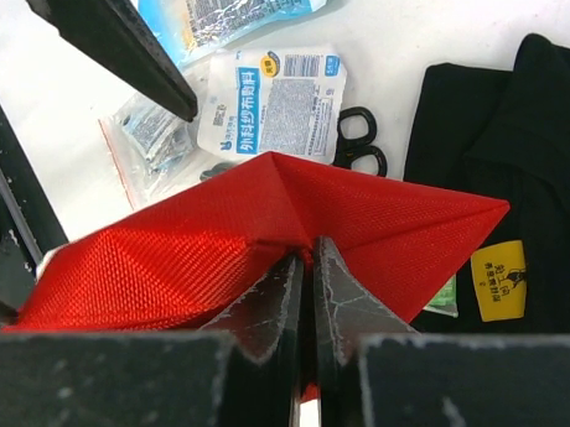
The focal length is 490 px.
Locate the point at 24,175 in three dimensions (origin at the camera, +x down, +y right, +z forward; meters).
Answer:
(-0.035, -0.237, 0.453)

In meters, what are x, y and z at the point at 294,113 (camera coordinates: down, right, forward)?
(-0.074, 0.007, 0.355)

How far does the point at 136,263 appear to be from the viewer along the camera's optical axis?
0.404ft

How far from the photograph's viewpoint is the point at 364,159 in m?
0.353

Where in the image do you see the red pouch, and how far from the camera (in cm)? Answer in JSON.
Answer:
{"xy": [167, 251], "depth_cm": 12.2}

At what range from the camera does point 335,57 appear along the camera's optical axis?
1.145 ft

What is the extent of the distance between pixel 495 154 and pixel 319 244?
0.210 metres

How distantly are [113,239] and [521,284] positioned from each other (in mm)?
241

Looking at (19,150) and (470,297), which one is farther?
(19,150)

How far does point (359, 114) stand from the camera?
0.356 metres

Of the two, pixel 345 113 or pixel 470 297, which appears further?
pixel 345 113

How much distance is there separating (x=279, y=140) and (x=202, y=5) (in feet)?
0.469

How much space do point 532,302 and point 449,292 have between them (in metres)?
0.048

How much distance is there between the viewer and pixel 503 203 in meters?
0.168

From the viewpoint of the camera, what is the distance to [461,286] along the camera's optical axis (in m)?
0.299

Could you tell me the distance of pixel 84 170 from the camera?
42.9cm

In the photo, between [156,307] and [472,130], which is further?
[472,130]

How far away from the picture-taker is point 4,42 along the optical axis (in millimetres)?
474
